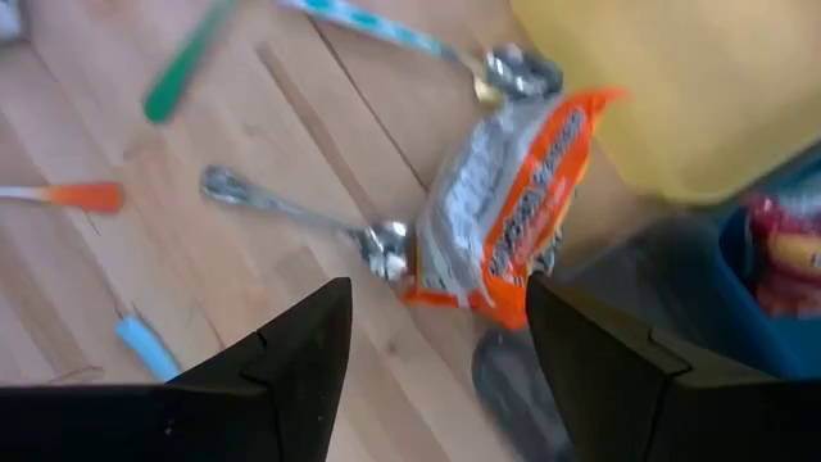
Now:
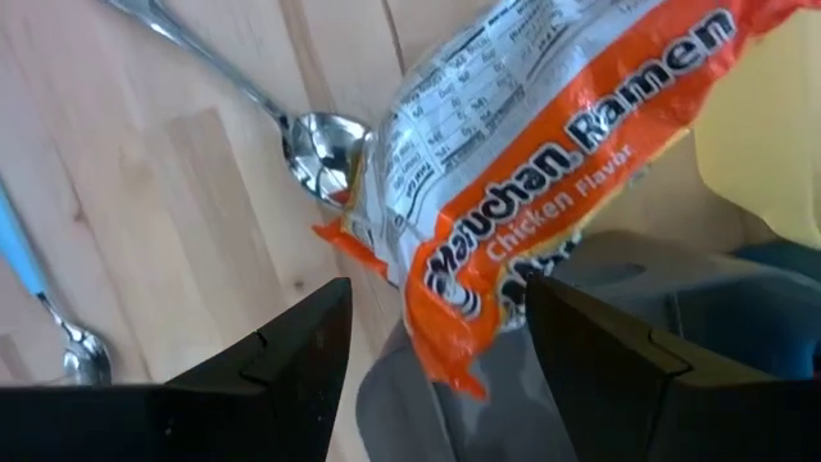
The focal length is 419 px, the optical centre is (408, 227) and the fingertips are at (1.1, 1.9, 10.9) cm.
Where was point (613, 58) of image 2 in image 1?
[540, 140]
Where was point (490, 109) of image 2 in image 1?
[490, 184]
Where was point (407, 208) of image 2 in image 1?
[467, 245]
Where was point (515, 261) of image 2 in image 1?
[532, 256]
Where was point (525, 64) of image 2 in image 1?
[499, 157]
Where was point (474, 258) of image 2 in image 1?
[510, 262]
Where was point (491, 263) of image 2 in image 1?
[521, 261]
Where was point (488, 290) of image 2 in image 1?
[528, 274]
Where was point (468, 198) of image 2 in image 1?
[495, 231]
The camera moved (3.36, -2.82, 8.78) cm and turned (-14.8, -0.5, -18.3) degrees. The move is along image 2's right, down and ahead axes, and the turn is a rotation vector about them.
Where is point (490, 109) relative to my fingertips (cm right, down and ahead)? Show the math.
In image 1: (490, 184)
Lens distortion: small
Corrected for the turn = (490, 184) rotated by (14.8, 0.5, 18.3) degrees = (526, 102)
Parallax in x = 526 - 490 = 36 px
Pixels from centre = 526 - 408 = 118 px
Depth = (focal length × move right - pixels from centre × move ahead) / parallax = (419 × 3.36 - 118 × 8.78) / 36 = (1407.84 - 1036.04) / 36 = 371.8 / 36 = 10.3 cm
Right of the camera = (x - centre x) × depth / focal length = (490 - 408) × 10.3 / 419 = 2.0 cm
Down from the camera = (y - centre y) × depth / focal length = (109 - 227) × 10.3 / 419 = -2.9 cm
Offset = (right, down, depth) - fingertips = (2.0, -2.9, 10.3) - (1.1, 1.9, 10.9) = (0.9, -4.8, -0.6) cm
Between the fingers? no
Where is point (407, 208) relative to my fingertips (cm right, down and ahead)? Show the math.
In image 1: (467, 245)
Lens distortion: small
Corrected for the turn = (467, 245) rotated by (14.8, 0.5, 18.3) degrees = (480, 156)
Parallax in x = 480 - 407 = 73 px
Pixels from centre = 480 - 408 = 72 px
Depth = (focal length × move right - pixels from centre × move ahead) / parallax = (419 × 3.36 - 72 × 8.78) / 73 = (1407.84 - 632.16) / 73 = 775.68 / 73 = 10.6 cm
Right of the camera = (x - centre x) × depth / focal length = (407 - 408) × 10.6 / 419 = 0.0 cm
Down from the camera = (y - centre y) × depth / focal length = (208 - 227) × 10.6 / 419 = -0.5 cm
Offset = (right, down, depth) - fingertips = (0.0, -0.5, 10.6) - (1.1, 1.9, 10.9) = (-1.1, -2.4, -0.3) cm
Between the fingers? no
